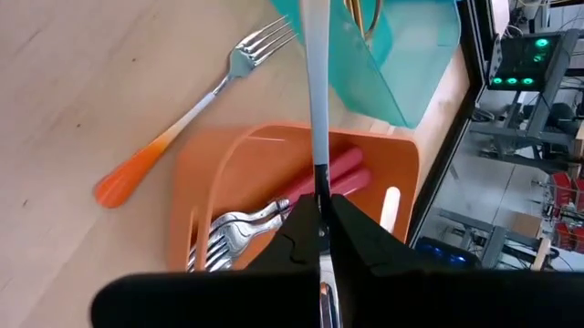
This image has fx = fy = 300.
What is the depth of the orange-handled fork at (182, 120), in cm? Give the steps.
Physical span ≈ 18.0 cm
Edges: (98, 202), (284, 22)
Span in the image = √((284 - 98)² + (202 - 22)²) = 259 px
Depth = focal length · physical span / span in the image = 300 · 18.0 / 259 = 20.8 cm
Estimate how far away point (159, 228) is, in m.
0.201
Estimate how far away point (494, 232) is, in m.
2.561
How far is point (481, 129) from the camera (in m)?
3.006
